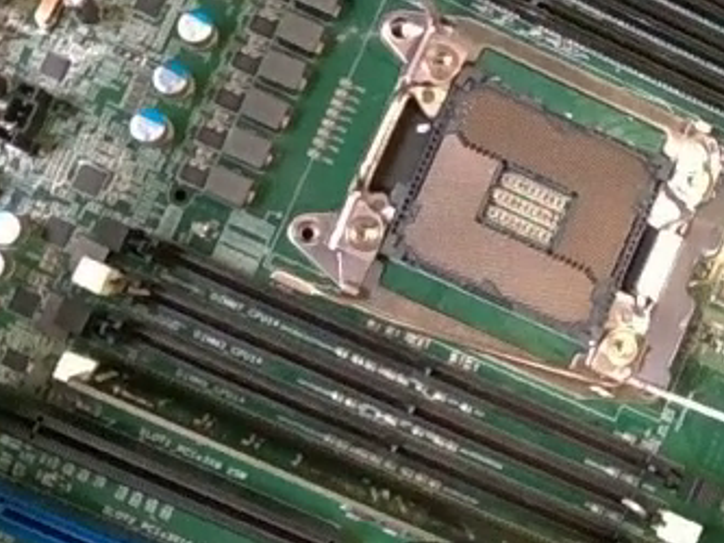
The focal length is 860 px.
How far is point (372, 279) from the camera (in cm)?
21.3
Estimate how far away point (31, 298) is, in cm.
20.8
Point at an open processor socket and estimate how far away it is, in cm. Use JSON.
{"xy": [522, 190], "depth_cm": 21.7}
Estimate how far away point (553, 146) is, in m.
0.22
